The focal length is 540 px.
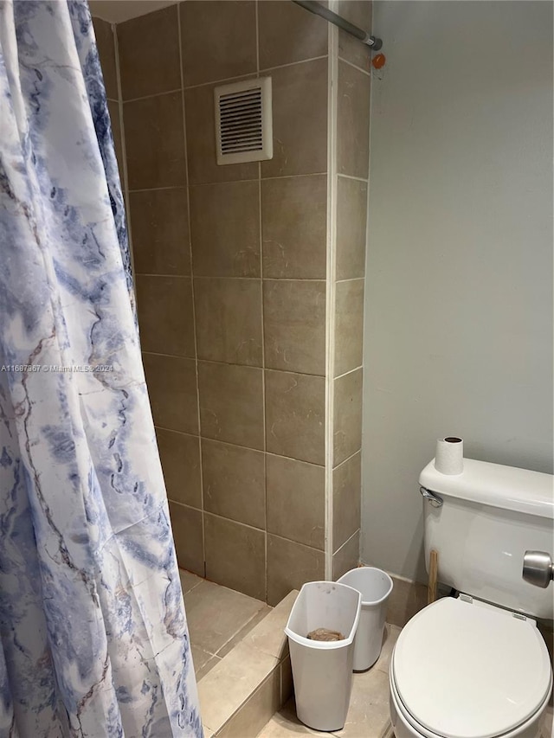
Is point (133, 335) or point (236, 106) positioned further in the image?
point (236, 106)

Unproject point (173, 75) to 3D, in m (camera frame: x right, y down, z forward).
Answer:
(-0.33, -0.93, 1.72)

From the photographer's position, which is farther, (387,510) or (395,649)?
(387,510)

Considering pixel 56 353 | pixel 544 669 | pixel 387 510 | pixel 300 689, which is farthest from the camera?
pixel 387 510

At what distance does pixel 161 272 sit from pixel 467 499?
1.23 meters

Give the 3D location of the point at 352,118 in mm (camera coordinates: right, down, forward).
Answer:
(215, -709, 1530)

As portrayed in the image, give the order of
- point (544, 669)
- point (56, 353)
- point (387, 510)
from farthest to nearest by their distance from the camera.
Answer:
point (387, 510)
point (544, 669)
point (56, 353)

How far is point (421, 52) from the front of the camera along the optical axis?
149 centimetres

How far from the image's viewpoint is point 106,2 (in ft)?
5.39

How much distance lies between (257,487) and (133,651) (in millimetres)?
1040

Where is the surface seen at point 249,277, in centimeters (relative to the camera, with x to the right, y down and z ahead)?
(-9, -29, 169)

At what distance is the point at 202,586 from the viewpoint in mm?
2035

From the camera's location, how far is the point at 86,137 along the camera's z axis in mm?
688

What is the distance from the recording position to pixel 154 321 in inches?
77.5

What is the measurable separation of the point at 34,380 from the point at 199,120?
1.29 m

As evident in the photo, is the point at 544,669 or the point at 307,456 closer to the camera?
the point at 544,669

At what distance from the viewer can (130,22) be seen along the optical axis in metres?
1.78

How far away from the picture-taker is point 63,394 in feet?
2.25

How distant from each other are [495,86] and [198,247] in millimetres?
970

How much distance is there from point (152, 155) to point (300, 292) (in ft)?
2.42

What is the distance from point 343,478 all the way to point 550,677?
0.75 meters

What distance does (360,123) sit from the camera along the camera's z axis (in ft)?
5.15

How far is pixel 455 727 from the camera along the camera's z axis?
1.11m
